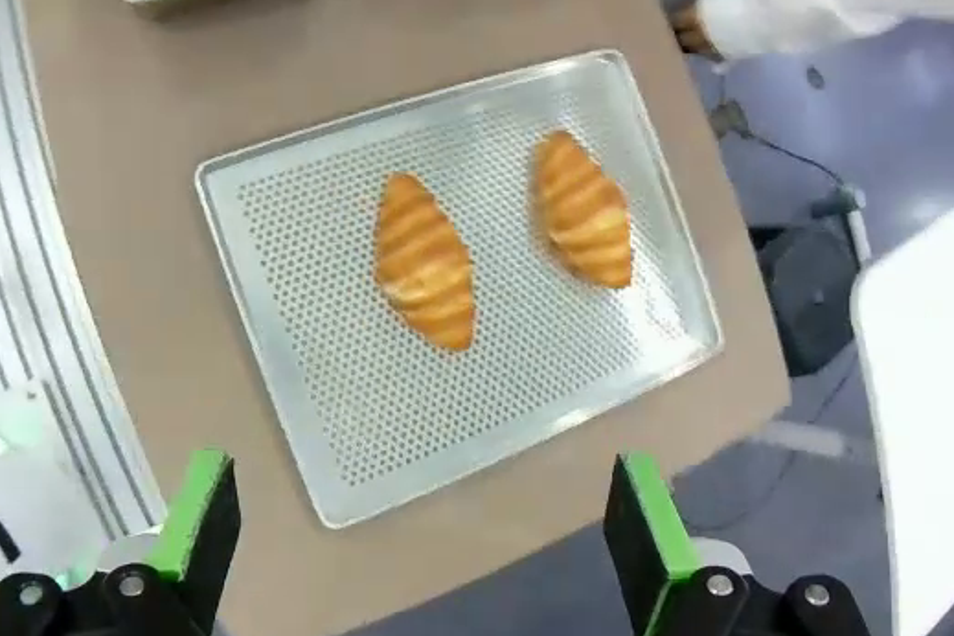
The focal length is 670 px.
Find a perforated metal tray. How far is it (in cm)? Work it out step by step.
Location: (390, 416)
Edge pixels: (403, 102), (527, 448)
Size in the image = √((527 − 403)² + (448 − 102)²) = 368 px
True size ≈ 31.3 cm
Depth = focal length × true size ÷ size in the image = 670 × 31.3 ÷ 368 = 57.0 cm
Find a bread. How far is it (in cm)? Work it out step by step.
Location: (421, 258)
Edge pixels: (416, 179), (429, 340)
Size in the image = √((429 − 416)² + (340 − 179)²) = 162 px
True size ≈ 12.8 cm
Depth = focal length × true size ÷ size in the image = 670 × 12.8 ÷ 162 = 52.9 cm
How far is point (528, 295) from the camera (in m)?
0.568
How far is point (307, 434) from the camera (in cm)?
51.2
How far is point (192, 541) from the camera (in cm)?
9.9
